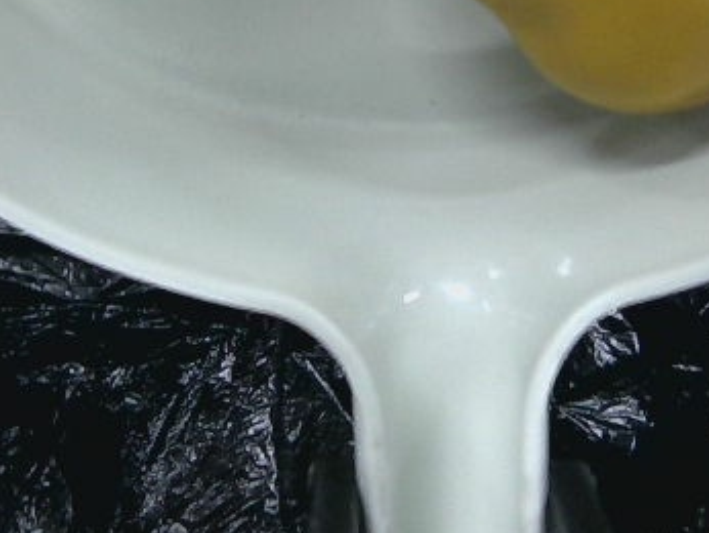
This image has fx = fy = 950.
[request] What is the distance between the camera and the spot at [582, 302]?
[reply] 0.143 m
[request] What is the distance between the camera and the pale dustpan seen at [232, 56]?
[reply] 0.189 m
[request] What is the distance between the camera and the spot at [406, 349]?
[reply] 0.148 m
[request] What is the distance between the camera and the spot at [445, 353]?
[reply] 0.148 m
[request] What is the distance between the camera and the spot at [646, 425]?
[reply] 0.320 m
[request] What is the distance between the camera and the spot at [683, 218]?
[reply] 0.150 m
